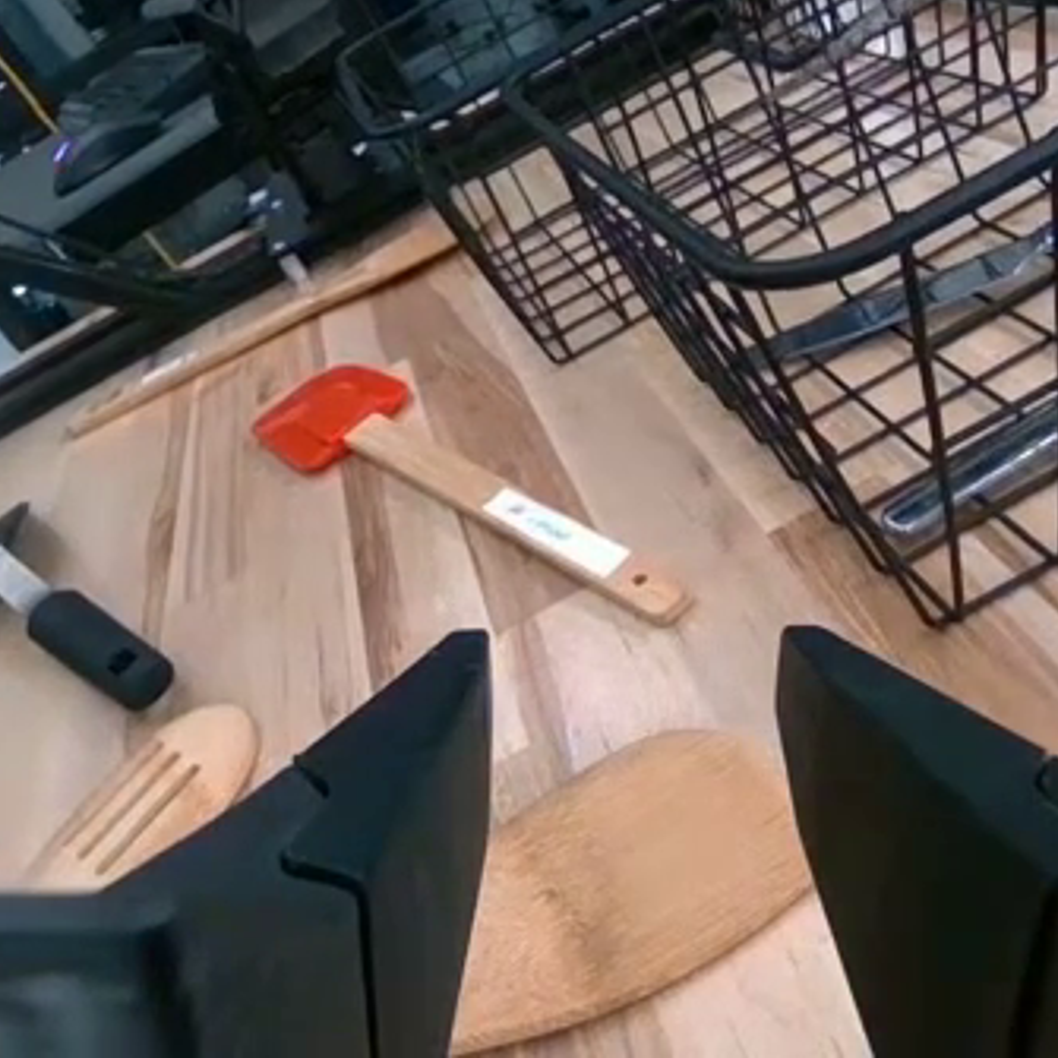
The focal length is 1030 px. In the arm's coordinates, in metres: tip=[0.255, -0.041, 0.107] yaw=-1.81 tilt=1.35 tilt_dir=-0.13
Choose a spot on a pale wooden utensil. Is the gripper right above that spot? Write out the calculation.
Pale wooden utensil: pixel (172, 787)
Going straight down, the gripper lands: below the image
Offset right in the image ≈ -0.203 m
Offset up in the image ≈ 0.135 m
Image right, in the arm's axes = (cos(yaw), sin(yaw)) = (cos(-1.81), sin(-1.81)) = (-0.237, -0.972)
Image up, in the arm's axes = (-sin(yaw), cos(yaw)) = (0.972, -0.237)
Move = offset right × image right + offset up × image up = -0.203 × (-0.237, -0.972) + 0.135 × (0.972, -0.237) = (0.179, 0.165) m
New position = tip + move = (0.255, -0.041) + (0.179, 0.165) = (0.434, 0.124) m
Distance to move = √(0.179² + 0.165²) = 0.243 m
Lined up (within 0.02 m)? 0.243 ≥ 0.02, so no
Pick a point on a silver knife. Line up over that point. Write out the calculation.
Silver knife: pixel (993, 462)
Going straight down, the gripper lands: below the image
Offset right in the image ≈ 0.064 m
Offset up in the image ≈ 0.152 m
Image right, in the arm's axes = (cos(yaw), sin(yaw)) = (cos(-1.81), sin(-1.81)) = (-0.237, -0.972)
Image up, in the arm's axes = (-sin(yaw), cos(yaw)) = (0.972, -0.237)
Move = offset right × image right + offset up × image up = 0.064 × (-0.237, -0.972) + 0.152 × (0.972, -0.237) = (0.133, -0.098) m
New position = tip + move = (0.255, -0.041) + (0.133, -0.098) = (0.388, -0.139) m
Distance to move = √(0.133² + (-0.098)²) = 0.165 m
Lined up before the move (within 0.02 m)? 0.165 ≥ 0.02, so no
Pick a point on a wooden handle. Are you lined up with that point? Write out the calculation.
Wooden handle: pixel (446, 475)
Going straight down, the gripper lands: below the image
Offset right in the image ≈ -0.115 m
Offset up in the image ≈ 0.259 m
Image right, in the arm's axes = (cos(yaw), sin(yaw)) = (cos(-1.81), sin(-1.81)) = (-0.237, -0.972)
Image up, in the arm's axes = (-sin(yaw), cos(yaw)) = (0.972, -0.237)
Move = offset right × image right + offset up × image up = -0.115 × (-0.237, -0.972) + 0.259 × (0.972, -0.237) = (0.279, 0.050) m
New position = tip + move = (0.255, -0.041) + (0.279, 0.050) = (0.534, 0.009) m
Distance to move = √(0.279² + 0.050²) = 0.283 m
Lined up (within 0.02 m)? 0.283 ≥ 0.02, so no
